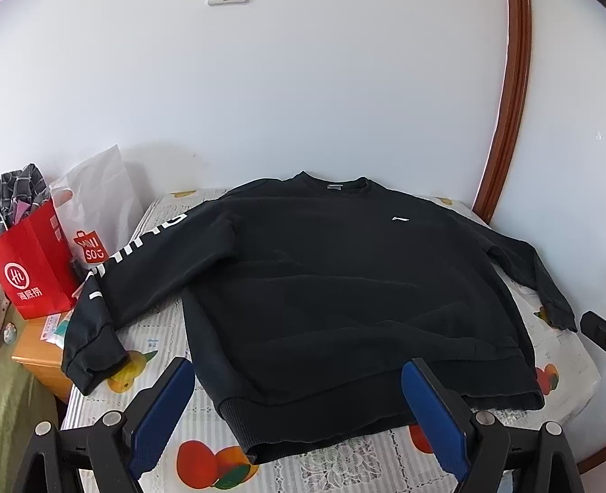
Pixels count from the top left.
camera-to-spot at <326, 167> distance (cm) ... 68.4
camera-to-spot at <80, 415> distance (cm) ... 19.4
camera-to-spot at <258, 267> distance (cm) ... 40.6
